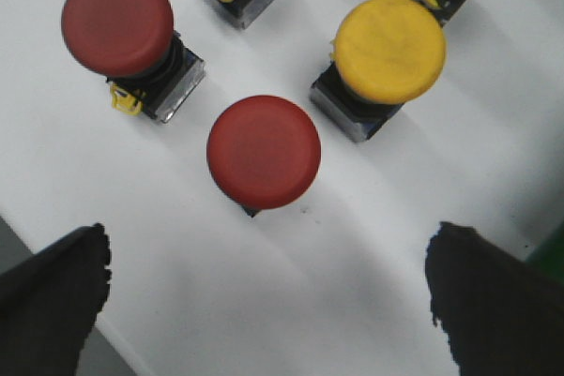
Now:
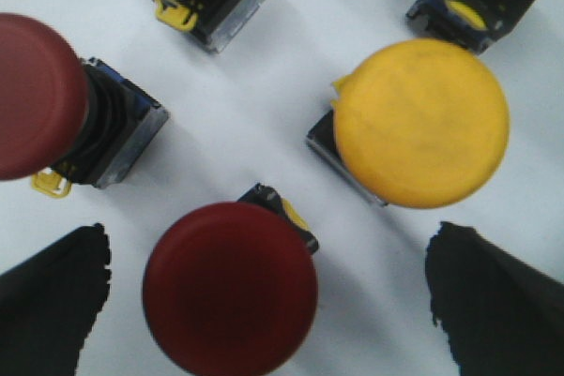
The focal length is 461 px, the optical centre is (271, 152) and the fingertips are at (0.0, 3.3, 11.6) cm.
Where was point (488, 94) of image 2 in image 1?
[432, 29]
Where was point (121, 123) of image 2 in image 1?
[179, 65]
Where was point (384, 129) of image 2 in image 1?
[366, 49]
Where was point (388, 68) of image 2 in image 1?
[370, 11]
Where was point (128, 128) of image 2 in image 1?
[181, 72]
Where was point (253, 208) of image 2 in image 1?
[282, 99]
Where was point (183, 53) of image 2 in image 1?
[217, 29]
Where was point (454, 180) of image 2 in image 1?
[410, 81]
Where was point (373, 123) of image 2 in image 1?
[359, 45]
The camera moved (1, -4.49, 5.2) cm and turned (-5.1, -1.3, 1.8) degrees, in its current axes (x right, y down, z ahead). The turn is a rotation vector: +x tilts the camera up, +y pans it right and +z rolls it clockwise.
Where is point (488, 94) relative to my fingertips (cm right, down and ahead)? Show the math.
Match in image 1: (432, 29)
Lens distortion: small
With the camera's turn undone = (432, 29) rotated by (5.1, 1.3, -1.8) degrees = (444, -23)
Parallax in y = -23 − 94 = -117 px
Pixels from centre = -23 − 152 = -175 px
Depth = (focal length × move down − pixels from centre × move ahead) ÷ parallax = (461 × (-4.49) − (-175) × 5.2) ÷ (-117) = (-2069.89 − (-910)) ÷ (-117) = -1159.89 ÷ (-117) = 9.9 cm
Right of the camera = (x − centre x) × depth ÷ focal length = (488 − 271) × 9.9 ÷ 461 = 4.7 cm
Down from the camera = (y − centre y) × depth ÷ focal length = (94 − 152) × 9.9 ÷ 461 = -1.2 cm
From the fingertips = (right, down, depth) − fingertips = (4.7, -1.2, 9.9) − (0.0, 3.3, 11.6) = (4.7, -4.5, -1.7) cm
Between the fingers? no
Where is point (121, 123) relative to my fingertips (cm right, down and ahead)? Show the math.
Match in image 1: (179, 65)
Lens distortion: small
With the camera's turn undone = (179, 65) rotated by (5.1, 1.3, -1.8) degrees = (185, 25)
Parallax in y = 25 − 123 = -98 px
Pixels from centre = 25 − 152 = -127 px
Depth = (focal length × move down − pixels from centre × move ahead) ÷ parallax = (461 × (-4.49) − (-127) × 5.2) ÷ (-98) = (-2069.89 − (-660.4)) ÷ (-98) = -1409.49 ÷ (-98) = 14.4 cm
Right of the camera = (x − centre x) × depth ÷ focal length = (121 − 271) × 14.4 ÷ 461 = -4.7 cm
Down from the camera = (y − centre y) × depth ÷ focal length = (123 − 152) × 14.4 ÷ 461 = -0.9 cm
From the fingertips = (right, down, depth) − fingertips = (-4.7, -0.9, 14.4) − (0.0, 3.3, 11.6) = (-4.7, -4.2, 2.8) cm
Between the fingers? no
